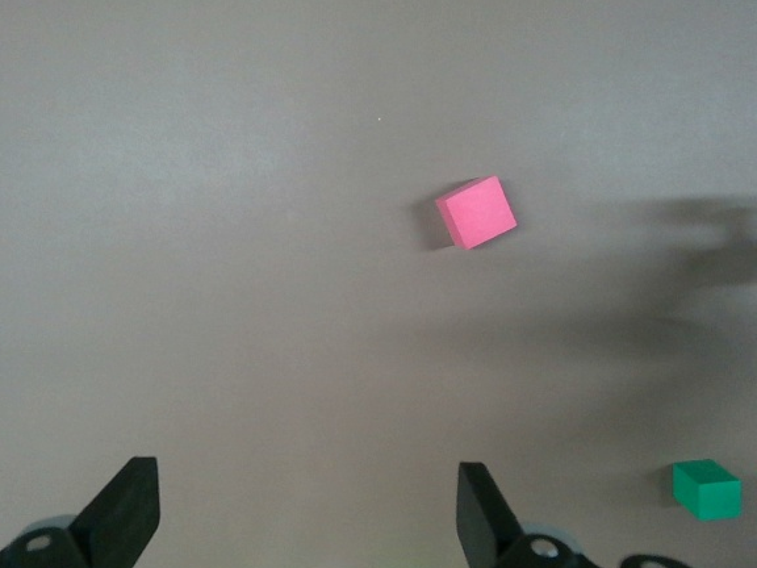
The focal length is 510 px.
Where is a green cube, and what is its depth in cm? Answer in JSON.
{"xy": [706, 489], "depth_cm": 60.7}
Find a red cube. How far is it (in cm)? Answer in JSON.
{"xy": [476, 213], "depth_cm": 54.1}
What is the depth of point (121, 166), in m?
0.595
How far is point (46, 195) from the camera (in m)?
0.603
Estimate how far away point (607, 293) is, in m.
0.615
